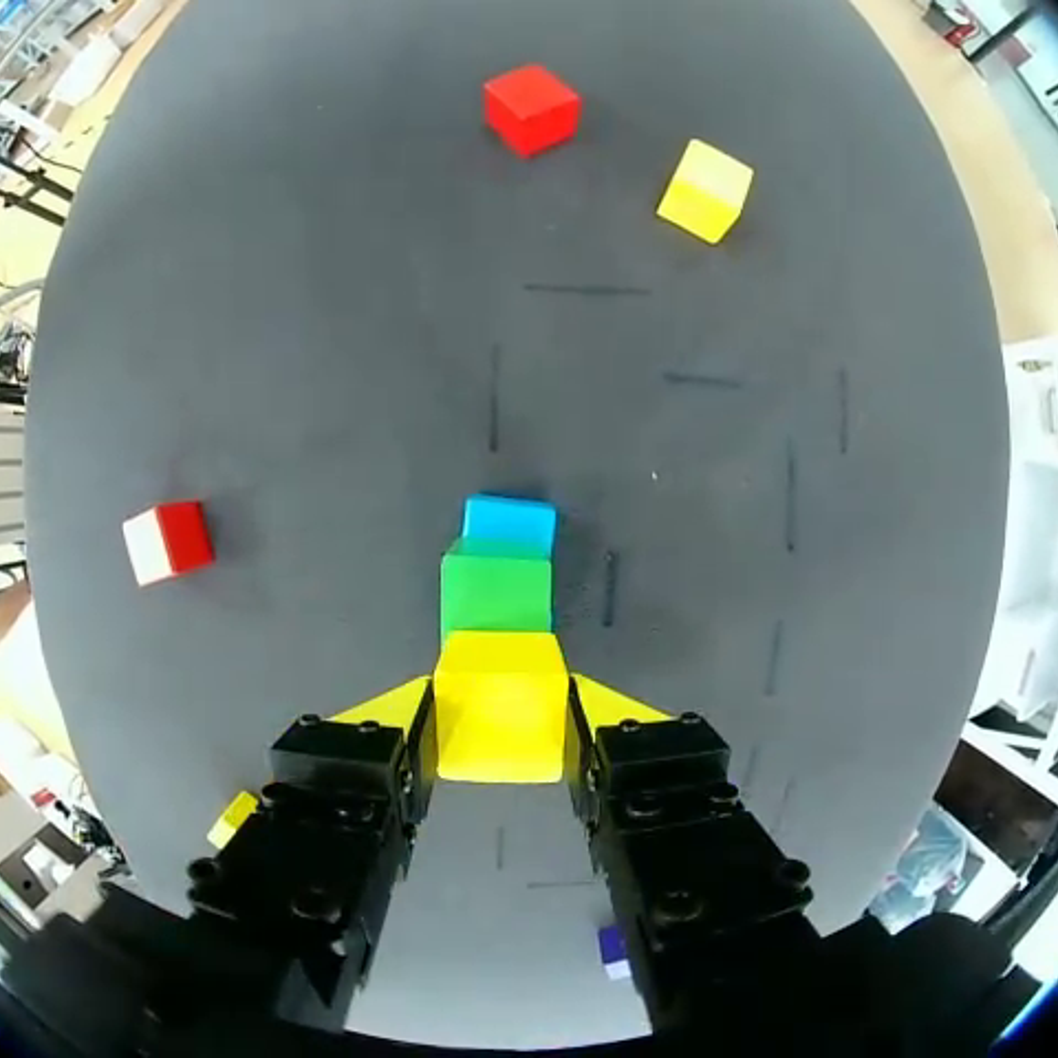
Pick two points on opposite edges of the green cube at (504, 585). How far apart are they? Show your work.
Real size: about 2.9 cm
Edges: (442, 587), (550, 584)
Apparent size = sqrt((550 - 442)^2 + (587 - 584)^2) = 108 px
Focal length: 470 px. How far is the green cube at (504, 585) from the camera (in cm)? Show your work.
Distance from the camera = focal length * real size / apparent size = 470 * 2.9 / 108 = 12.6 cm
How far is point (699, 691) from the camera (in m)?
0.188
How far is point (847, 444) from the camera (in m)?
0.176
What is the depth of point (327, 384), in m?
0.176
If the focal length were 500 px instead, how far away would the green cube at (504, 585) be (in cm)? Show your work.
Distance from the camera = focal length * real size / apparent size = 500 * 2.9 / 108 = 13.4 cm
